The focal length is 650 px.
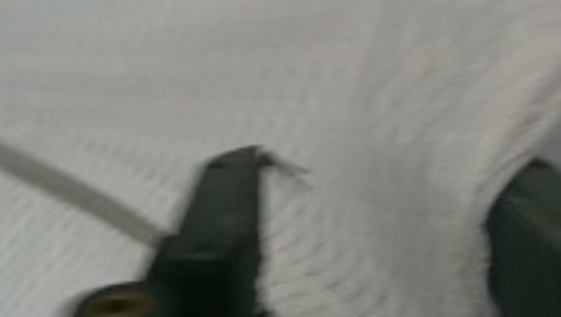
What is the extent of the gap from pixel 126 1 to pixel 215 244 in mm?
188

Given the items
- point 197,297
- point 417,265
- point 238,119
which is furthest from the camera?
point 238,119

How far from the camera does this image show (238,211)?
0.086 metres

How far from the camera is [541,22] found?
14.3 centimetres

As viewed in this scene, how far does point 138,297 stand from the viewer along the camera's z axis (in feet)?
0.241

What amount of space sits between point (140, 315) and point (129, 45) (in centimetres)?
17.6

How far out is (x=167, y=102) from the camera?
212 millimetres

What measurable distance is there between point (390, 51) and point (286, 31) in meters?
0.039

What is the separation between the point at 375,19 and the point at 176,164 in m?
0.074

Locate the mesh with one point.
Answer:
(402, 75)

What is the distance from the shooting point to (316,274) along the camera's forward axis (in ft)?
0.539

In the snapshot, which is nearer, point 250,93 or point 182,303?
point 182,303

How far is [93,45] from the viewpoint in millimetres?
243

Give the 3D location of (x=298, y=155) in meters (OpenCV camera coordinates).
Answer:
(0.005, -0.001, 0.179)

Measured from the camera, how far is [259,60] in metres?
0.198

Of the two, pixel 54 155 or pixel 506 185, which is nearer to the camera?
pixel 506 185

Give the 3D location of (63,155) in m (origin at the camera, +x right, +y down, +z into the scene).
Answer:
(-0.076, -0.001, 0.232)

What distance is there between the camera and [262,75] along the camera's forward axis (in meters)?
0.195
